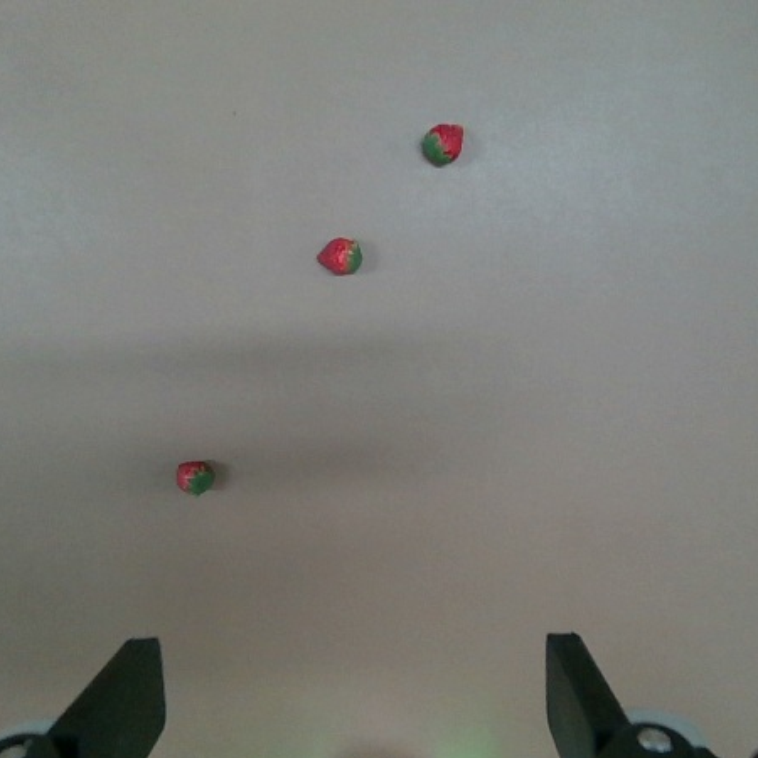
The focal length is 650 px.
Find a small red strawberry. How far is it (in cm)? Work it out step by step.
Position in the image: (440, 144)
Opposite edges: (442, 123), (442, 165)
Apparent span = 165 - 123 = 42 px
True span ≈ 3.3 cm
Depth = focal length × true span / apparent span = 650 × 3.3 / 42 = 51.1 cm
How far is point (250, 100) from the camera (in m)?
0.552
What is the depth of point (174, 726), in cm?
71.1
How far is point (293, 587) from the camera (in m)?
0.663
